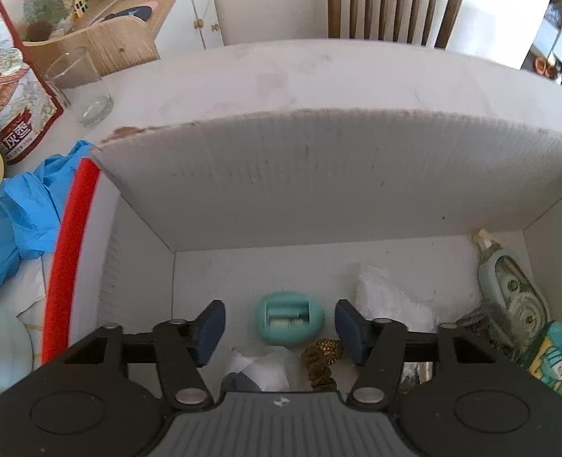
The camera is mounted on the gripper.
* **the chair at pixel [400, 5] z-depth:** 28.1in
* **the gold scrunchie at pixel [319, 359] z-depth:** 5.5in
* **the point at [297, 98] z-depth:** 10.4in
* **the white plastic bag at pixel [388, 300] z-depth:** 6.3in
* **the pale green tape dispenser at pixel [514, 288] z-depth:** 6.3in
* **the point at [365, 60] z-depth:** 11.4in
